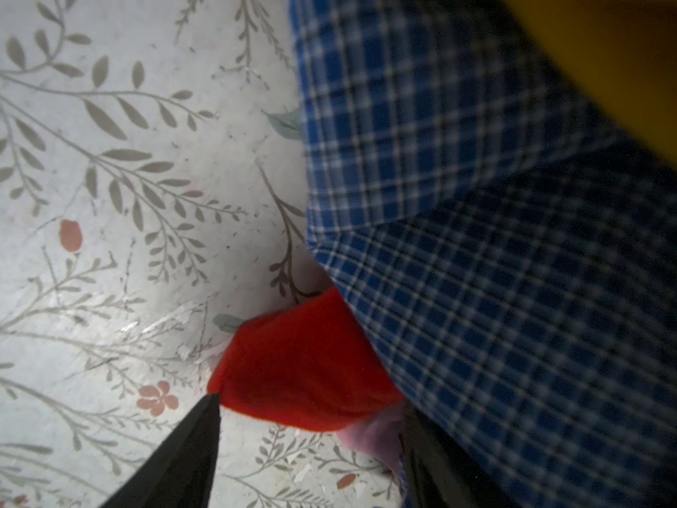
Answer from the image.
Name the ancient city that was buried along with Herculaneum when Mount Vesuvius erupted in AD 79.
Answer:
The city was Pompeii.
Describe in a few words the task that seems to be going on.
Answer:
Picking up or sorting cloth items.
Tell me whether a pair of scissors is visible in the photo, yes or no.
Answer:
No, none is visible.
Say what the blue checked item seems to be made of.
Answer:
It seems to be made of woven fabric.
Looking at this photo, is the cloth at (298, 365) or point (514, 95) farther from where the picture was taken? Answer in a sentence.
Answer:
Depth comparison of the cloth at (298, 365) and point (514, 95): the farther is the cloth at (298, 365).
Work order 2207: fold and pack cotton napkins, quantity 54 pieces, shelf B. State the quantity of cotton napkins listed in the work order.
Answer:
54 pieces
